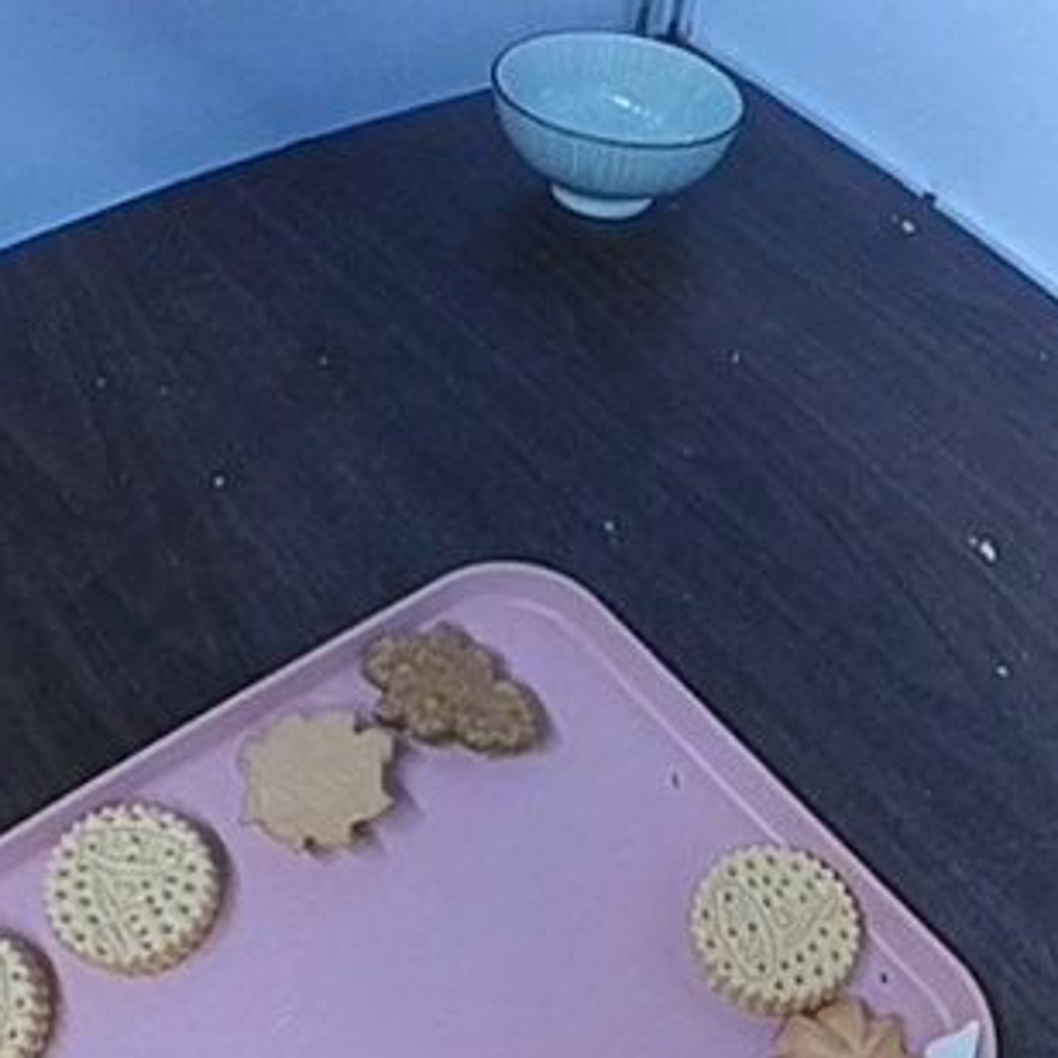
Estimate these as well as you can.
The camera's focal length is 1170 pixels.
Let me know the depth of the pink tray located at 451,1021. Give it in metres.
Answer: 0.286 metres
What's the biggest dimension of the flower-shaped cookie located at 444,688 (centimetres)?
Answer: 5.1 centimetres
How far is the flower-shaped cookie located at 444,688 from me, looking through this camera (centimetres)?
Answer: 33.3 centimetres
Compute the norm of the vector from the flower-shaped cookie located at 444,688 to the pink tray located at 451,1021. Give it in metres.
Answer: 0.096 metres
